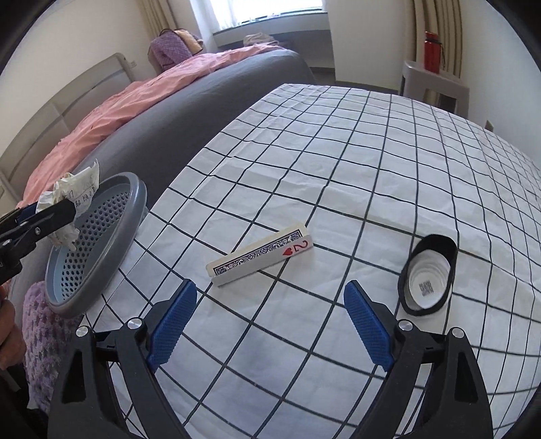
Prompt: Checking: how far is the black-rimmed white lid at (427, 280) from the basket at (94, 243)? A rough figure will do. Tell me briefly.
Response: About 0.55 meters.

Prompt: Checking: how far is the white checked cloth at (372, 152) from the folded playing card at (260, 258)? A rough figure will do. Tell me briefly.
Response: About 0.19 meters.

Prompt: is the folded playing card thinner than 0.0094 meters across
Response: no

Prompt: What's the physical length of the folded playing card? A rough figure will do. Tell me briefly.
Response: Roughly 0.08 meters.

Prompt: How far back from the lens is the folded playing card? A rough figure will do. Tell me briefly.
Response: 0.16 meters from the camera.

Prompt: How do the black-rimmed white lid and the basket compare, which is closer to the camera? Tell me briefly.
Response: The black-rimmed white lid, by the look of it.

